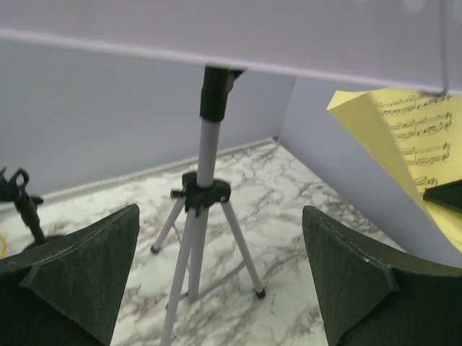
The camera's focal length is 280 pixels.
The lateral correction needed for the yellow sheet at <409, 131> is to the right.
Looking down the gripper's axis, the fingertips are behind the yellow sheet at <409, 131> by twenty centimetres.
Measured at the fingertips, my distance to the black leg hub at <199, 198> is seventeen centimetres.
